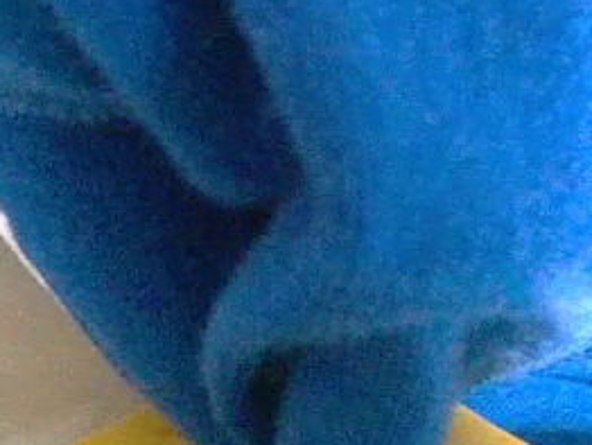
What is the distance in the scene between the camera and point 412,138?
6.2 cm

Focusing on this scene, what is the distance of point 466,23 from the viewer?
0.205 feet

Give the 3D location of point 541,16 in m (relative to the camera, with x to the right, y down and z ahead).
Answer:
(0.018, -0.015, 0.063)

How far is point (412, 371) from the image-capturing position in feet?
0.212

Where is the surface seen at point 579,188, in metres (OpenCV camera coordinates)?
(0.021, -0.003, 0.065)

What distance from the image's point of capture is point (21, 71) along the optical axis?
0.222 ft

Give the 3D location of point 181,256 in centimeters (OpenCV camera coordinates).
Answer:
(-1.0, 0.3, 7.6)

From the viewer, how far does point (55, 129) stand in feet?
0.242

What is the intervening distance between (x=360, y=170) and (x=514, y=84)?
1.3 centimetres

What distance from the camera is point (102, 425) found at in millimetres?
107

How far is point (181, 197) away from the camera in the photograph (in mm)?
75

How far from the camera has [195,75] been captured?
6.6 centimetres

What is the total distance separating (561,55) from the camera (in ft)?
0.209
